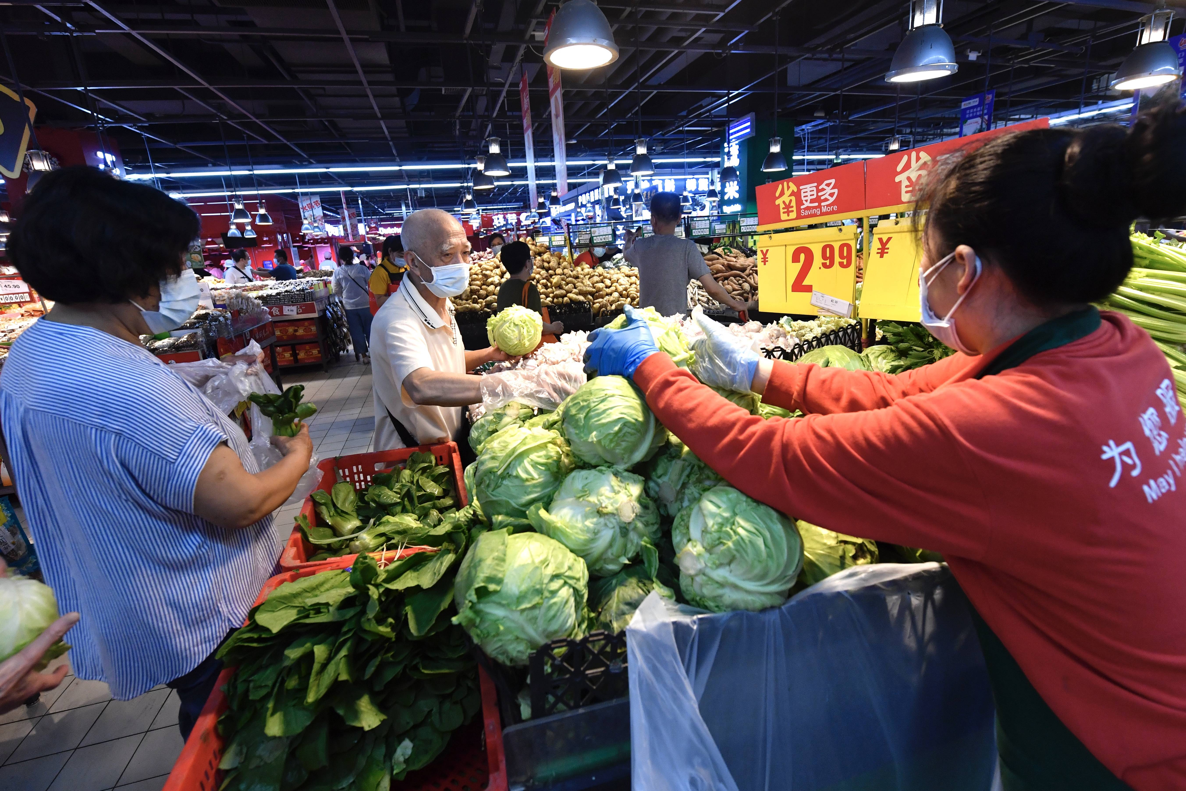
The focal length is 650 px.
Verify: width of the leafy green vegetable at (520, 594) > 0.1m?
Yes.
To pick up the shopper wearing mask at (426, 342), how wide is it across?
Approximately 0.41m.
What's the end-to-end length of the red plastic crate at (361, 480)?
Approximately 0.58m.
